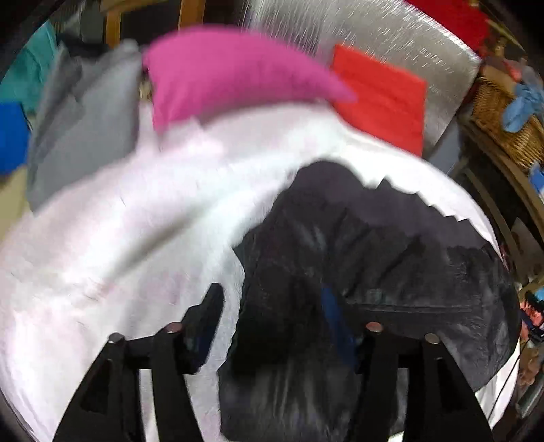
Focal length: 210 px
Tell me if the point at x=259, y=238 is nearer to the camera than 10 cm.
no
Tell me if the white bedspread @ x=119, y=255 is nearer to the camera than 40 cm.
yes
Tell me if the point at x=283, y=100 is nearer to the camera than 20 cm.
no
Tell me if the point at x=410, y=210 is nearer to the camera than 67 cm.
yes
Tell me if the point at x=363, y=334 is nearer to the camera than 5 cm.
no
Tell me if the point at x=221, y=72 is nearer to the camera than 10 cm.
no
